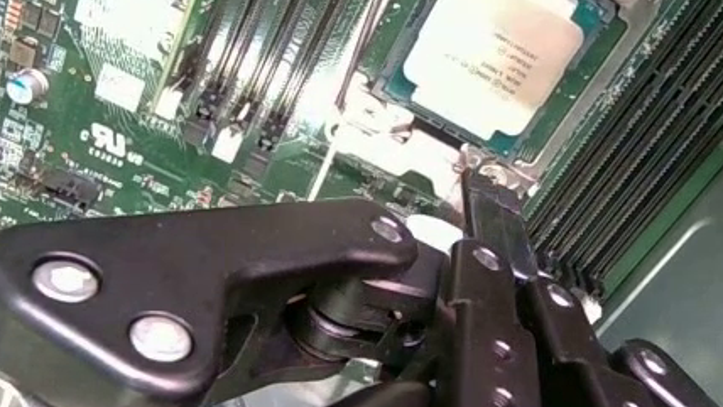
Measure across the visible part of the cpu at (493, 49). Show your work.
Real size: about 4.3 cm
Edge pixels: (431, 8), (553, 88)
Size in the image = sqrt((553 - 431)^2 + (88 - 8)^2) = 146 px
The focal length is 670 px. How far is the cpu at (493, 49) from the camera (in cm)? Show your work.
Depth = focal length * real size / size in the image = 670 * 4.3 / 146 = 19.7 cm
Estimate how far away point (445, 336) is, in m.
0.099
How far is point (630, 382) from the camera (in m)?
0.104
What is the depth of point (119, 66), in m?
0.205
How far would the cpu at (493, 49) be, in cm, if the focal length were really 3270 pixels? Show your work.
Depth = focal length * real size / size in the image = 3270 * 4.3 / 146 = 96.3 cm
